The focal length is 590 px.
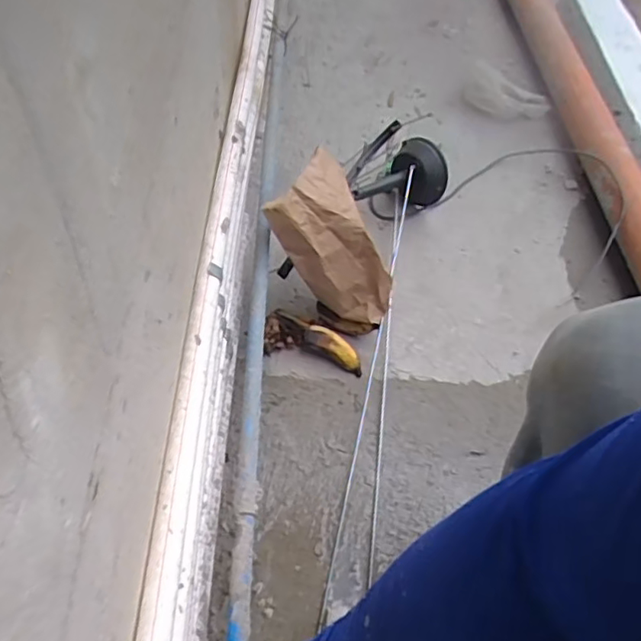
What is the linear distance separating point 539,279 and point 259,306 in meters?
0.557

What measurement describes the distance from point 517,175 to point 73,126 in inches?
42.38

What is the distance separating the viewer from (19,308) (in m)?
0.199

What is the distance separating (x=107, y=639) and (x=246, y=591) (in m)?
0.227

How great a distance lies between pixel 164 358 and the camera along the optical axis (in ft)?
1.580

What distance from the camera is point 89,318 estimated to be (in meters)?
0.282

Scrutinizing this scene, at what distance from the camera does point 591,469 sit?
0.295 metres

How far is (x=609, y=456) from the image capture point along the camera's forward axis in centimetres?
28.7

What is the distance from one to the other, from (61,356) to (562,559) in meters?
0.256

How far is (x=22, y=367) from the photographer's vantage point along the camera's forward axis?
0.682 ft

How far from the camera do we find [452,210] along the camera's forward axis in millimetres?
1120

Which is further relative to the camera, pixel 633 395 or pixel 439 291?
pixel 439 291

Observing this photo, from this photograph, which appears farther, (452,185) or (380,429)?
(452,185)

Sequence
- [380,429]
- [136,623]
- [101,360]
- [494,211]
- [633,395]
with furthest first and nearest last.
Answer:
[494,211]
[380,429]
[136,623]
[633,395]
[101,360]

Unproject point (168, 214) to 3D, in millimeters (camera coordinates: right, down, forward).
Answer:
(-121, -84, 467)

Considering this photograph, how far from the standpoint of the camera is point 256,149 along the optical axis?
95.9 centimetres

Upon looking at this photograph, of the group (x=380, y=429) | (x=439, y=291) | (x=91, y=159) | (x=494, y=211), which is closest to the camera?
(x=91, y=159)

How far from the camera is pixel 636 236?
1057 mm

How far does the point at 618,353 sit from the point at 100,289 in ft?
1.025

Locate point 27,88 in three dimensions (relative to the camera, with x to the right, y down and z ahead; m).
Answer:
(-0.094, -0.074, 0.188)

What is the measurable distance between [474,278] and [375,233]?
7.55 inches

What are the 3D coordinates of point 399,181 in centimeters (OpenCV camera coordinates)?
(13.8, -24.1, 102.5)

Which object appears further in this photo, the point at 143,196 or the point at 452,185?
the point at 452,185
